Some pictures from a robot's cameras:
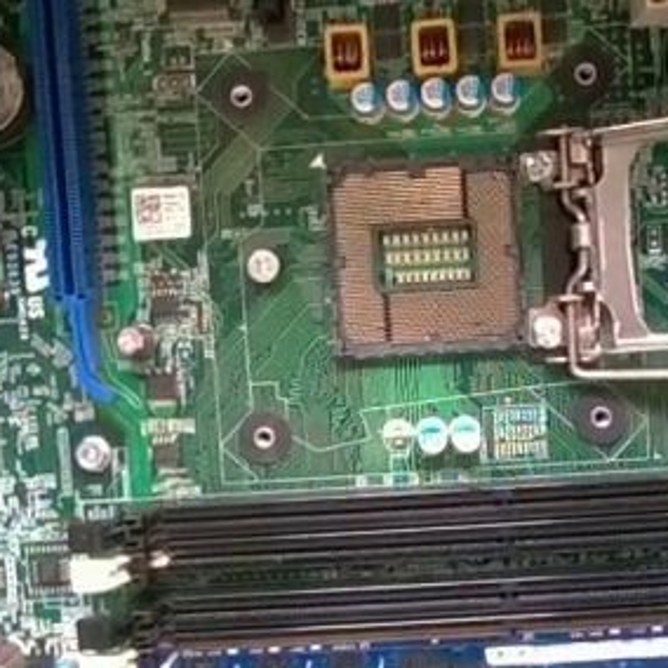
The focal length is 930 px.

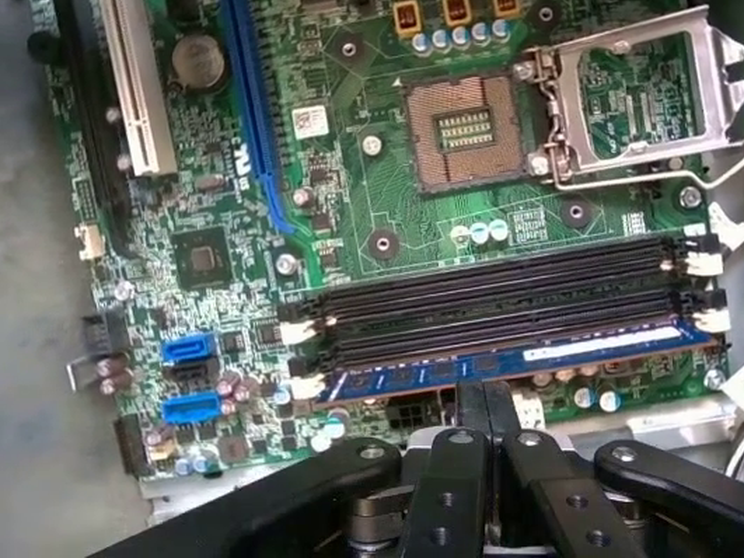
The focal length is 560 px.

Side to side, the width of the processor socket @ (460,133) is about 0.040 m.
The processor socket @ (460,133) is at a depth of 0.210 m.
